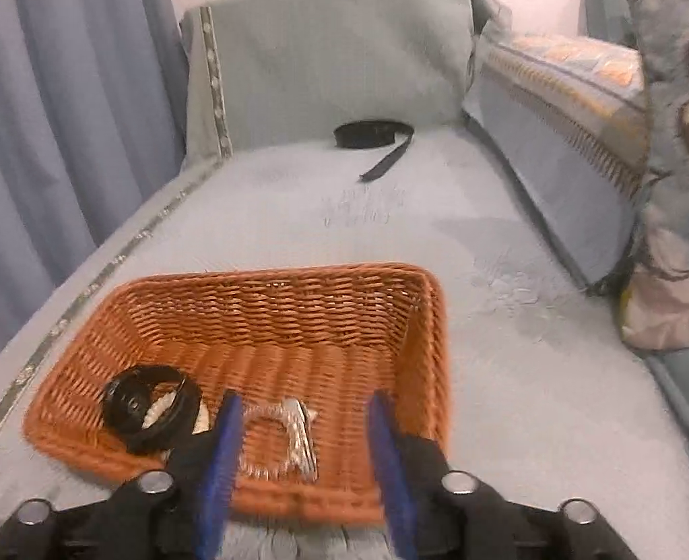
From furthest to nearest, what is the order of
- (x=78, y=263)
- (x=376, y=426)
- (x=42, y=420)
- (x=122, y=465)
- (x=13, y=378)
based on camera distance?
(x=78, y=263) > (x=13, y=378) > (x=42, y=420) > (x=122, y=465) > (x=376, y=426)

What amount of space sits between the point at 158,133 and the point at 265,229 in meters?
0.679

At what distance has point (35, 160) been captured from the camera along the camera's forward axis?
0.586 meters

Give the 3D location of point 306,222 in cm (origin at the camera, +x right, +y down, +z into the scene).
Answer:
(-5.2, -8.0, 56.8)

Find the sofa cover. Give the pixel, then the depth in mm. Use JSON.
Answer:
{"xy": [544, 406], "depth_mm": 275}

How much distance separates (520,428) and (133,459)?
25.3 centimetres

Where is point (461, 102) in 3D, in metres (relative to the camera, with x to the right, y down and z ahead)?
(0.293, -0.439, 0.935)

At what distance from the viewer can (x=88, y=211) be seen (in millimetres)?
744

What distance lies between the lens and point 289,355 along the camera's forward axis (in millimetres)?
326

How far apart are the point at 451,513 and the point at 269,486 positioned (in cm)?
13.5

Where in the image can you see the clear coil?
(279, 440)

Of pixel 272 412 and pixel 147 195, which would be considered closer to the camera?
pixel 272 412

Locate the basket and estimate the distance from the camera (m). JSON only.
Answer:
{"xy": [434, 352], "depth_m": 0.238}

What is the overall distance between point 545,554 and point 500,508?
0.050 ft

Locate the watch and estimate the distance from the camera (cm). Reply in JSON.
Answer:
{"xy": [150, 409], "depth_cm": 26.4}

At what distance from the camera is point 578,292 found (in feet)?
1.285

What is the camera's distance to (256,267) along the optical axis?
1.577 ft

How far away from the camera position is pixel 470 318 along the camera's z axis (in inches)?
14.27

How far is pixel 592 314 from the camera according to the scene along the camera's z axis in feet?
1.180

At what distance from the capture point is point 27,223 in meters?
0.597

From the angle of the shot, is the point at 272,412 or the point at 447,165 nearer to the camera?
the point at 272,412
